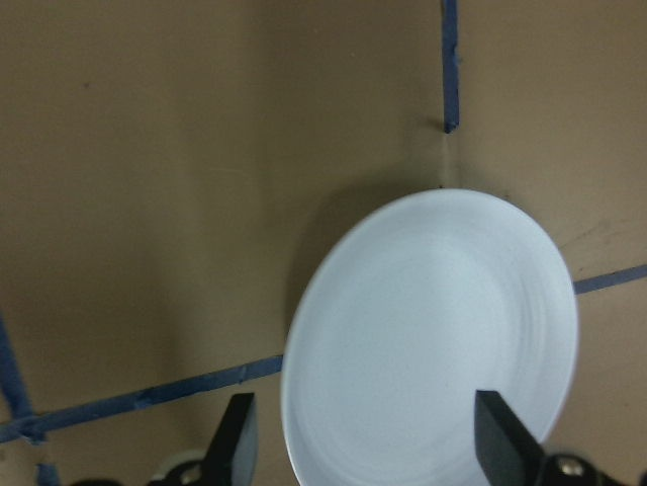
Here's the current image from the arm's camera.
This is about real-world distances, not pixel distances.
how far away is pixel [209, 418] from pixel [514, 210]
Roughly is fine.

204 mm

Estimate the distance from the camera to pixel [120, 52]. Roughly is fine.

205 mm

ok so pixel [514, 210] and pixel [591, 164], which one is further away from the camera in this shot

pixel [591, 164]

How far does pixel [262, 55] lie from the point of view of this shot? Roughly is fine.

224 mm

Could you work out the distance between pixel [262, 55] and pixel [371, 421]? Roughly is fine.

215 mm

